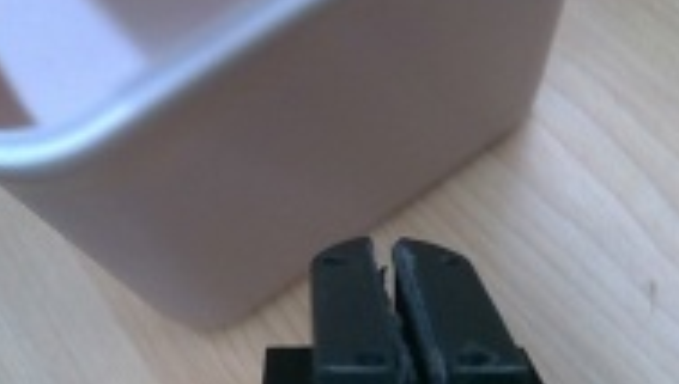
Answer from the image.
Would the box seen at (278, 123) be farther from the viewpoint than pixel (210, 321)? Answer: no
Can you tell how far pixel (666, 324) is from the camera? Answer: 23.2 cm
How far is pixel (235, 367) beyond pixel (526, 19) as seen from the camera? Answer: 3.9 cm
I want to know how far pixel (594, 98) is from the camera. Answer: 26.6 cm
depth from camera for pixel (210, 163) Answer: 15.8 cm
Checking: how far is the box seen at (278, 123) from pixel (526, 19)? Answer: 7.5 cm
